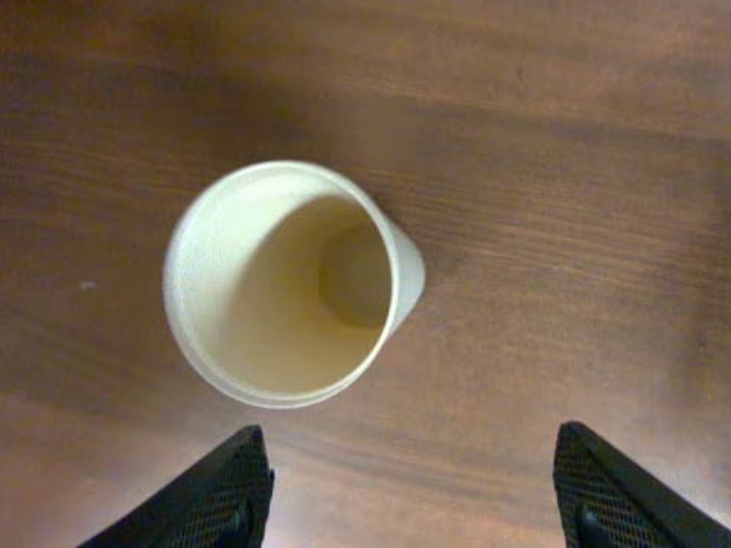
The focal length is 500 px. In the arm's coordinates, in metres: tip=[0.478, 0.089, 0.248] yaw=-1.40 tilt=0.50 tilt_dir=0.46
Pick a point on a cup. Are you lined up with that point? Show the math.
Cup: pixel (252, 245)
Going straight down, the gripper lands at: (471, 331)
Offset right in the picture ≈ -0.099 m
Offset up in the picture ≈ 0.050 m
Picture right, in the arm's axes = (cos(yaw), sin(yaw)) = (cos(-1.40), sin(-1.40)) = (0.170, -0.985)
Picture up, in the arm's axes = (-sin(yaw), cos(yaw)) = (0.985, 0.170)
Move = offset right × picture right + offset up × picture up = -0.099 × (0.170, -0.985) + 0.050 × (0.985, 0.170) = (0.032, 0.106) m
Goal = tip + move = (0.478, 0.089) + (0.032, 0.106) = (0.510, 0.195) m
Length of the move = √(0.032² + 0.106²) = 0.111 m
Lined up (within 0.02 m)? 0.111 ≥ 0.02, so no
